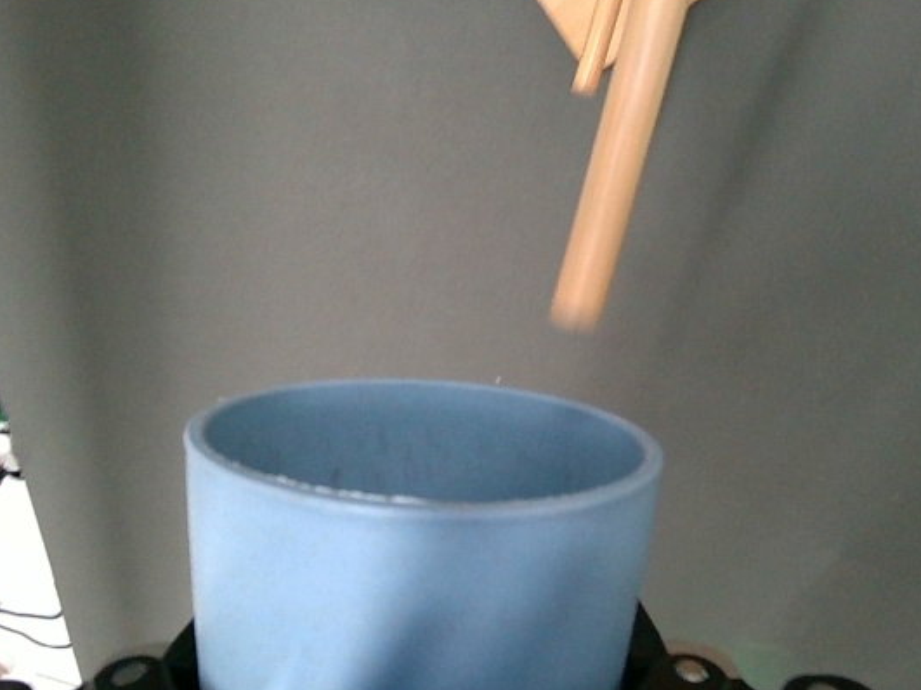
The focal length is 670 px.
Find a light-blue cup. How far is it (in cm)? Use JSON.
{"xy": [417, 552], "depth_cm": 8.0}
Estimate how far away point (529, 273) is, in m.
0.507
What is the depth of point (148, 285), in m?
0.582
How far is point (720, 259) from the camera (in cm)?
47.2
